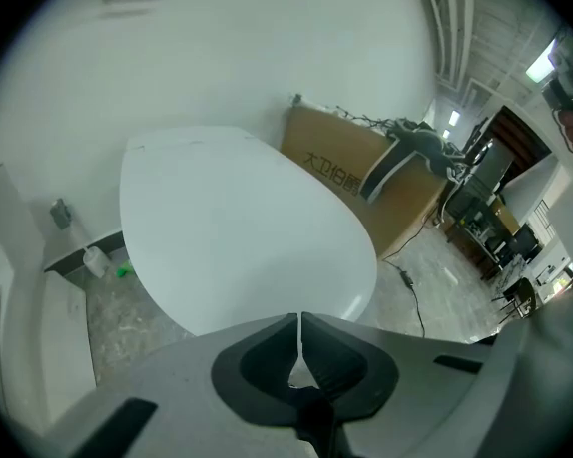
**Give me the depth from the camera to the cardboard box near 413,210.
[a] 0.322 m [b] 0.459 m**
b

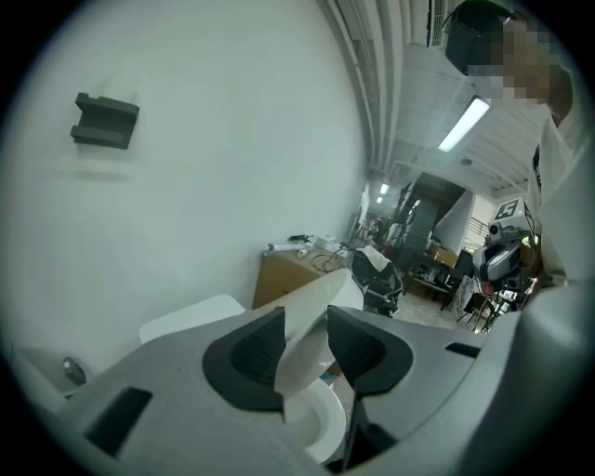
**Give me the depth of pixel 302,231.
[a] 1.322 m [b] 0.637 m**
a

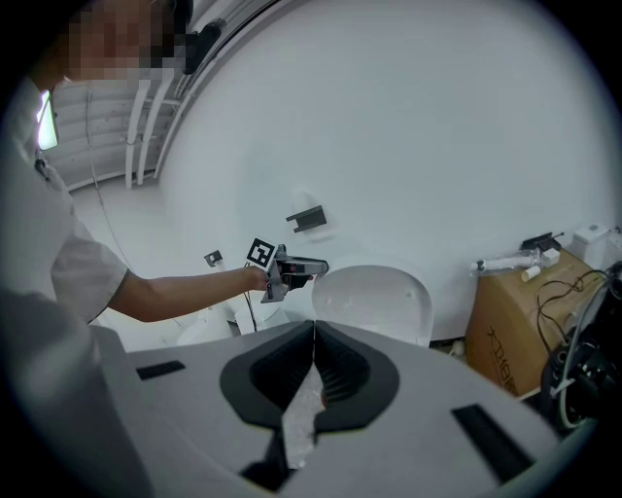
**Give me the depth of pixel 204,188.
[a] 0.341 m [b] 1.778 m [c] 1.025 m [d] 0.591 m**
c

